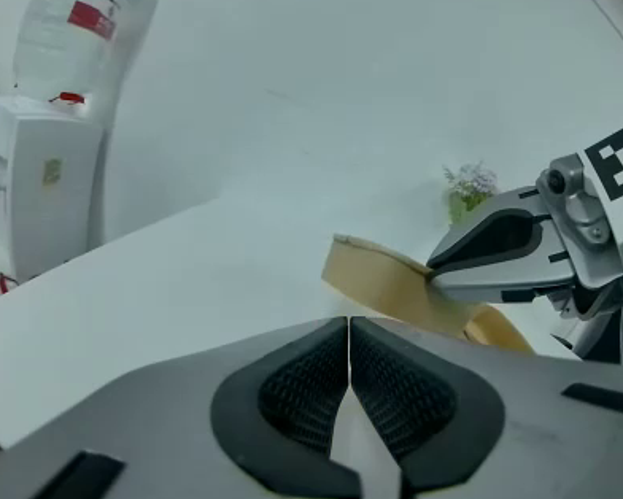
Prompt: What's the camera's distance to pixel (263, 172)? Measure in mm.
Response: 599 mm or so.

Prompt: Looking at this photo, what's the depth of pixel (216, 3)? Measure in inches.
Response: 17.1 in.

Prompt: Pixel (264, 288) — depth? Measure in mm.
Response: 339 mm, roughly.

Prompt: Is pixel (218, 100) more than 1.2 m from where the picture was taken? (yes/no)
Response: no

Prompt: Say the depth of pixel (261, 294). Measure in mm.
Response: It's roughly 321 mm from the lens.

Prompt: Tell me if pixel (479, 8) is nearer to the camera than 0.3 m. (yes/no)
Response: no

